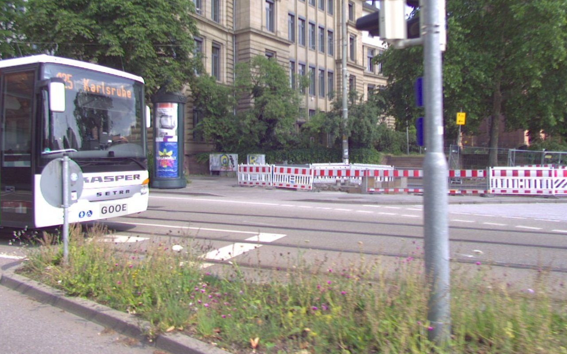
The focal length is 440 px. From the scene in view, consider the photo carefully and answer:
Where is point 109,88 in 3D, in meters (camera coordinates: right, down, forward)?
(-3.33, -1.63, 8.31)

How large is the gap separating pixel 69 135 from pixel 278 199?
8.70 metres

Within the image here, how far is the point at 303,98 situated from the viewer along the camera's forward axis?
2889 cm

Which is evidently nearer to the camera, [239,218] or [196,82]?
[239,218]

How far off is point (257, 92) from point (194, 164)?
21.7ft

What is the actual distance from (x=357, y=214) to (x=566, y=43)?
22.3 meters

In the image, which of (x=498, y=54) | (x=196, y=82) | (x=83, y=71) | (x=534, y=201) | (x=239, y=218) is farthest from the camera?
(x=498, y=54)

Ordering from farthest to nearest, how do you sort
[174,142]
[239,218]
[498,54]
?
1. [498,54]
2. [174,142]
3. [239,218]

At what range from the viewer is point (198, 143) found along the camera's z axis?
105 ft

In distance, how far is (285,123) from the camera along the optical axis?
27463mm

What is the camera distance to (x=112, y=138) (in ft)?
27.7

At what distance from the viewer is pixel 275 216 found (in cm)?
1070

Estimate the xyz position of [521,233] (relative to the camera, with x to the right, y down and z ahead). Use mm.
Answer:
(4203, 971, 7979)

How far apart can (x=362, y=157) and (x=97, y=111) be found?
710 inches

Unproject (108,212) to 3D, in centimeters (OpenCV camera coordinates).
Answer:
(-316, 62, 797)

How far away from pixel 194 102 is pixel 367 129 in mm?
12483

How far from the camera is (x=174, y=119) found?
820 inches

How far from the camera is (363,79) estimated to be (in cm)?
5429

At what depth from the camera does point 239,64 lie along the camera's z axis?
2980 cm

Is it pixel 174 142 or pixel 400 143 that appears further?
pixel 400 143

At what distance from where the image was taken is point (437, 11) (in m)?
2.86

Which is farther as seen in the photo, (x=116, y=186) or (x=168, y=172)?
(x=168, y=172)

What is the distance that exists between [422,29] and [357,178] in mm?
19437
